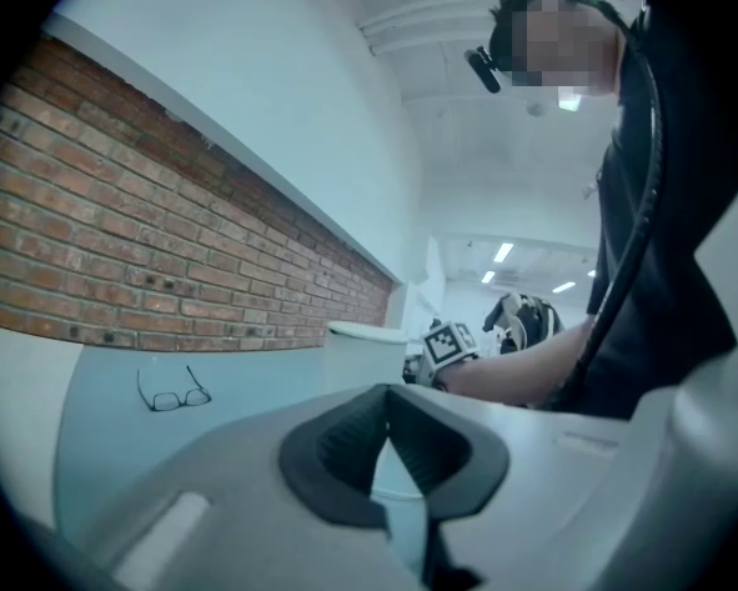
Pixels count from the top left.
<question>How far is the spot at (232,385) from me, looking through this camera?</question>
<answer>about 0.43 m</answer>
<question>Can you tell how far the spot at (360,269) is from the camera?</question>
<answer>about 1.46 m</answer>
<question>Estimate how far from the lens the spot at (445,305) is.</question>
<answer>about 5.72 m</answer>
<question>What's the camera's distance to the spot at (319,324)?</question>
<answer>about 1.11 m</answer>
